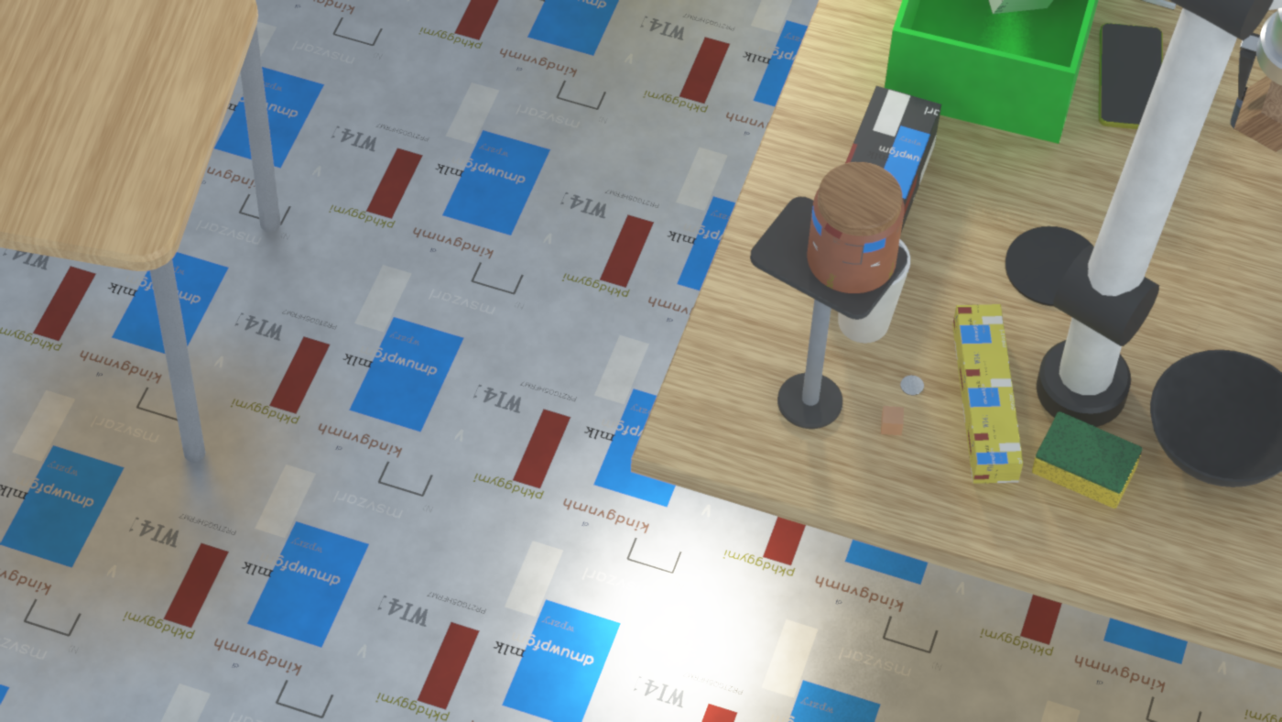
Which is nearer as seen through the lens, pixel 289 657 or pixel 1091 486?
pixel 1091 486

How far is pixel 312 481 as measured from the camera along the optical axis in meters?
3.902

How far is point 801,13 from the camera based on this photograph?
4371 millimetres

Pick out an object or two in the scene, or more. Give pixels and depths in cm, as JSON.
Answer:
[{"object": "coaster", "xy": [1042, 261], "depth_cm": 321.7}, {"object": "coin", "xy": [912, 385], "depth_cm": 312.6}]

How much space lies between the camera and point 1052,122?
10.785 ft

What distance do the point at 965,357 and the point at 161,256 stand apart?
1.001 metres

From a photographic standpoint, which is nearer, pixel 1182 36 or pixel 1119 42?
pixel 1182 36

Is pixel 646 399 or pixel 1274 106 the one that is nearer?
pixel 1274 106

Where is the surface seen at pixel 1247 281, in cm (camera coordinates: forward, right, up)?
(321.4, 64.5, 8.4)

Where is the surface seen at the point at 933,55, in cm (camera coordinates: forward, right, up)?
(325.5, 31.5, 32.9)

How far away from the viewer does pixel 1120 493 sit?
302.8 cm

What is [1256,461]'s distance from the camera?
10.103ft

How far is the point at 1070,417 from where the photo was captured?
3.069 metres

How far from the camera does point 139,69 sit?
3687mm

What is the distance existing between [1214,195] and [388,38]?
1.463 metres

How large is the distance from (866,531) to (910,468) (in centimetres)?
8.6

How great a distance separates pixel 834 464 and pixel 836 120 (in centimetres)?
44.8

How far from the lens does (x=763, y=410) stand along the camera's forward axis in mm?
3106
